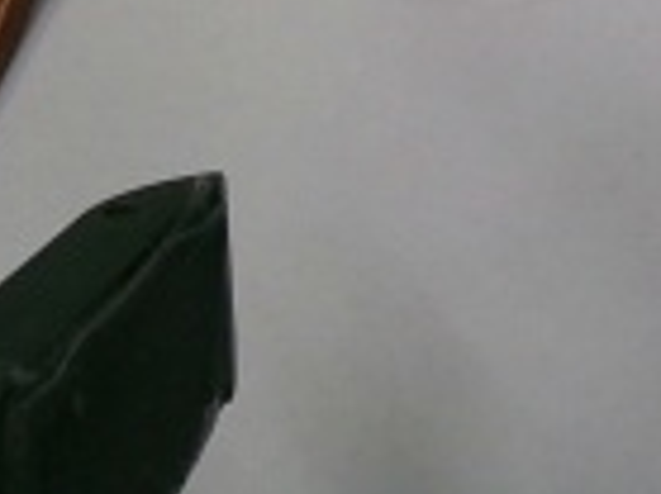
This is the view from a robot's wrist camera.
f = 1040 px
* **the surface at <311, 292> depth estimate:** 0.152 metres.
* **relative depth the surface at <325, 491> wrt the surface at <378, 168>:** -0.027 metres.
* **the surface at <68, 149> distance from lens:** 0.178 metres.
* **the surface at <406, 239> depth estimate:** 0.153 metres.
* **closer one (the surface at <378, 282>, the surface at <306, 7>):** The surface at <378, 282>.
